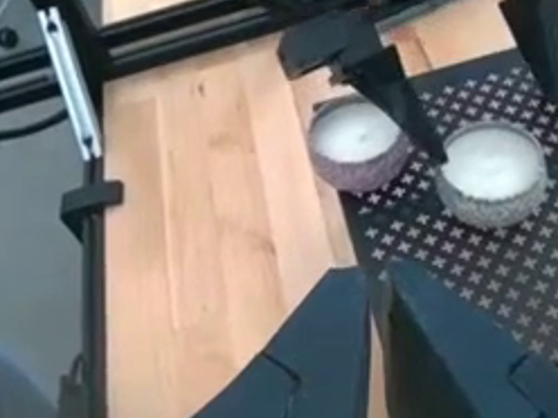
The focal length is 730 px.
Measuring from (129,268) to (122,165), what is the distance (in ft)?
0.406

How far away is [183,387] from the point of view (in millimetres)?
564

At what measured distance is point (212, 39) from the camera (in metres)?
0.787

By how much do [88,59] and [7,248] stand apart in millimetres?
1175

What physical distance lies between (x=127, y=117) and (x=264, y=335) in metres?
0.307

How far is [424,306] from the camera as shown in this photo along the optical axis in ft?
0.286

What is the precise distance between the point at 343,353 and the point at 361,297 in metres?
0.016

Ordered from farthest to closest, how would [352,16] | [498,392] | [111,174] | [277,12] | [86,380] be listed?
[277,12]
[111,174]
[86,380]
[352,16]
[498,392]

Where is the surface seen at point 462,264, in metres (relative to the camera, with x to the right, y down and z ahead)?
(0.103, 0.031, 0.408)

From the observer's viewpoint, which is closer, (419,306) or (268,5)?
(419,306)

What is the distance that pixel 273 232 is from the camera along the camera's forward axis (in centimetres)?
62.8

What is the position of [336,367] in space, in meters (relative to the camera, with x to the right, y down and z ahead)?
(0.006, 0.015, 0.071)

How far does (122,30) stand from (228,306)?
14.96 inches

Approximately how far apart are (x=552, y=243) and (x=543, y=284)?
0.086ft

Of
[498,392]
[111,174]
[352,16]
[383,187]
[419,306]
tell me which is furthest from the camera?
[111,174]

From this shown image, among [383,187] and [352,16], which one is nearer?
[352,16]

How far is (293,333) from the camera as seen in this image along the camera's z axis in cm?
7.8

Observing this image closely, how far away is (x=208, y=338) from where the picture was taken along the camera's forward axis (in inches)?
22.97

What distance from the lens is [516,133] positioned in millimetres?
421

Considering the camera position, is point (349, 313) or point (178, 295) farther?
point (178, 295)

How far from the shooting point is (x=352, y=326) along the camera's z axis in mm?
81

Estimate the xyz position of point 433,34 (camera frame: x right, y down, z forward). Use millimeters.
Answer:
(158, -178, 728)

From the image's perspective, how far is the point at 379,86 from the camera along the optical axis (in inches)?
14.90
